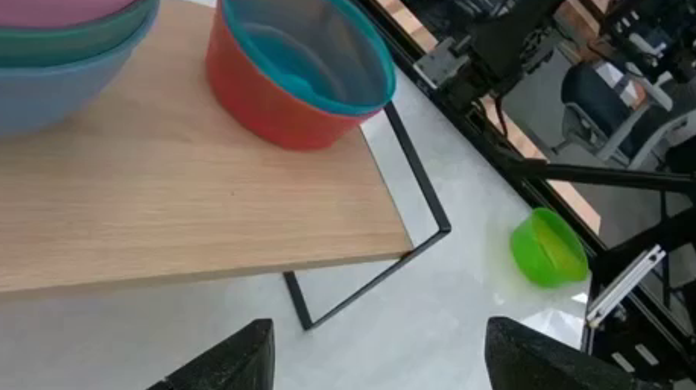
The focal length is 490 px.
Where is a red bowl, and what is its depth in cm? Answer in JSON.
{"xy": [278, 122], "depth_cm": 27.9}
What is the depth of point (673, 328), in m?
0.859
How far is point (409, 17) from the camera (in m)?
0.856
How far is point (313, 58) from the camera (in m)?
0.328
